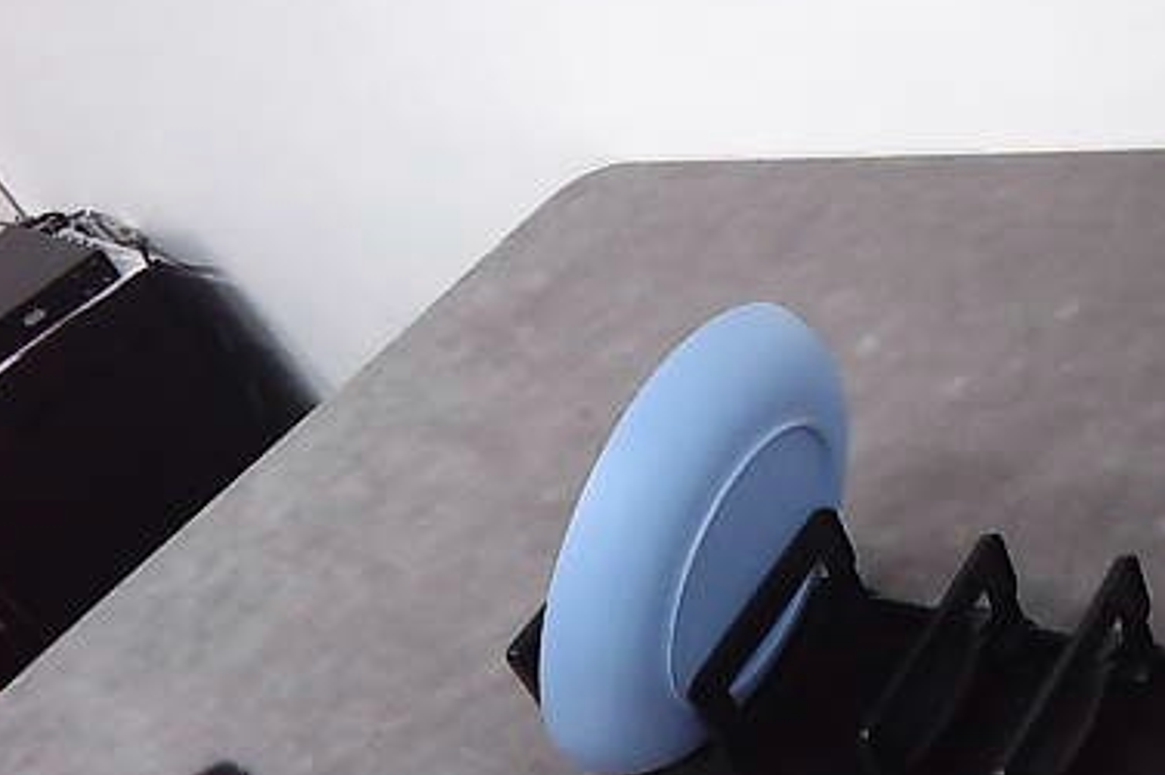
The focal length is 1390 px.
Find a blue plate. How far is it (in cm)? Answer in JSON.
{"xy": [724, 452], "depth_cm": 49.8}
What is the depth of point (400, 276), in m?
1.449
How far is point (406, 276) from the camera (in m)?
1.441
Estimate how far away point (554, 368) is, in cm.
93.3
